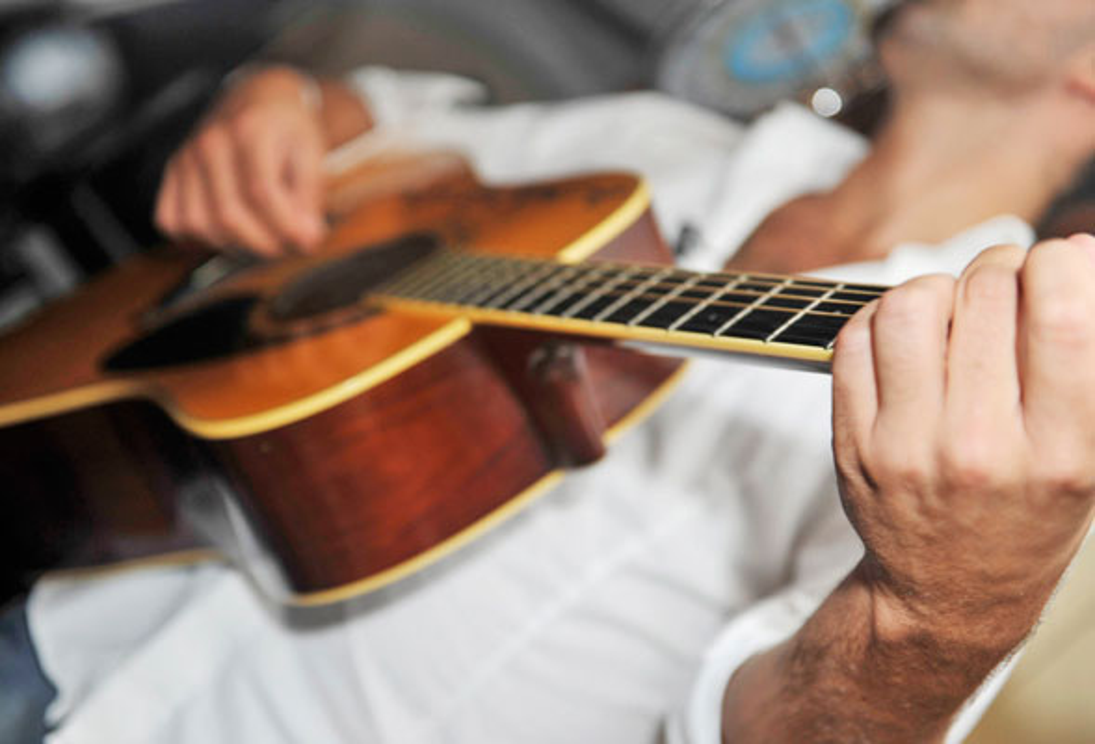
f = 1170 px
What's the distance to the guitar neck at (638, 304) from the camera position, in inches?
20.6 inches
